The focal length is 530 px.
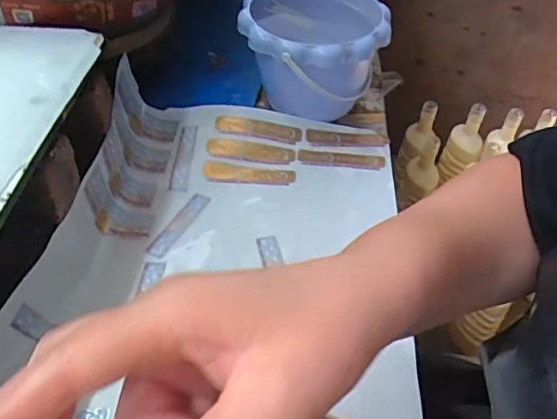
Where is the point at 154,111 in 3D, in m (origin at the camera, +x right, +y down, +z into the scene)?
(-0.132, -0.105, 0.574)

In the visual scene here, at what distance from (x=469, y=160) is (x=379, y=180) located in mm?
720

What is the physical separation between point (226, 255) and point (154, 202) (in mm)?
99

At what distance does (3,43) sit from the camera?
0.453 metres

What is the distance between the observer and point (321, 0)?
60.1cm

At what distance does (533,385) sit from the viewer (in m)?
0.232

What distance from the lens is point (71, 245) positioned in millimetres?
423

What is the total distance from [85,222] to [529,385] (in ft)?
1.148

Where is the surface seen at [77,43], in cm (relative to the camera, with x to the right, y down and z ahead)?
(-16.6, -13.8, 45.2)

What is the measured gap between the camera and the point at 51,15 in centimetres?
46.8

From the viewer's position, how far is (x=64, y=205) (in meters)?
0.405

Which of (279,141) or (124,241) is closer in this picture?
(124,241)

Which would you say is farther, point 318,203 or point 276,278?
point 318,203

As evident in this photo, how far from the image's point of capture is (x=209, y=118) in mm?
570

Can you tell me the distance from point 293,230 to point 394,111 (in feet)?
3.487

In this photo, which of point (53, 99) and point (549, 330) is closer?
point (549, 330)

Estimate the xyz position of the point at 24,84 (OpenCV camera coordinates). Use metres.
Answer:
(-0.193, -0.095, 0.416)

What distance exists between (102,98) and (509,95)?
1204 mm

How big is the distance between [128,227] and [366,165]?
24.4 centimetres

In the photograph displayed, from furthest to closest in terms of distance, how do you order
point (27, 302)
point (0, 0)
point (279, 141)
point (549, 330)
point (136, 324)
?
1. point (279, 141)
2. point (0, 0)
3. point (27, 302)
4. point (549, 330)
5. point (136, 324)

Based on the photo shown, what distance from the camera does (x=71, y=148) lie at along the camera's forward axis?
16.19 inches

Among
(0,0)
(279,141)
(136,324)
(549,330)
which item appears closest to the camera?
(136,324)

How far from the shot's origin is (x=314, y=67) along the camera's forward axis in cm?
50.4
